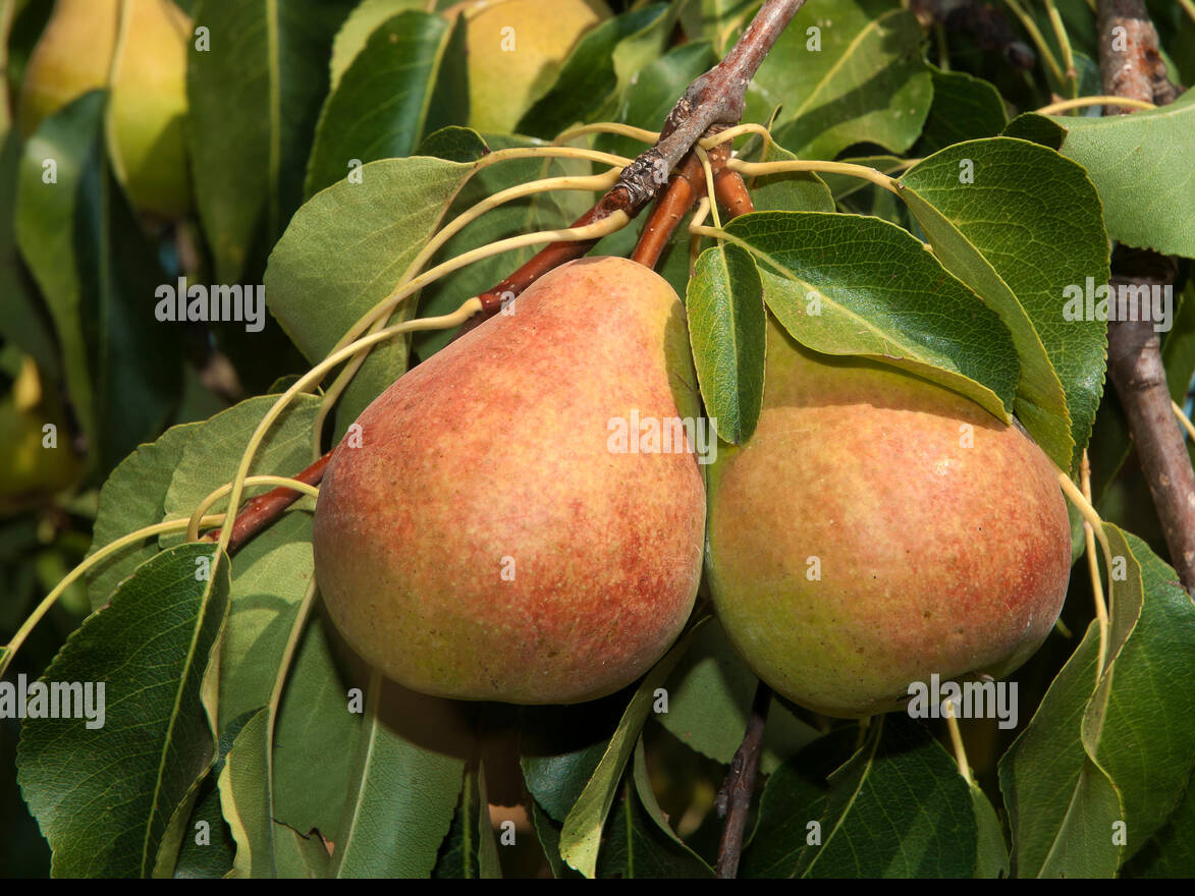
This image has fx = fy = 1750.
Q1. Not the length, the width: how wide is the ripe pear located at (524, 499), in cm?
A1. It measures about 7 centimeters.

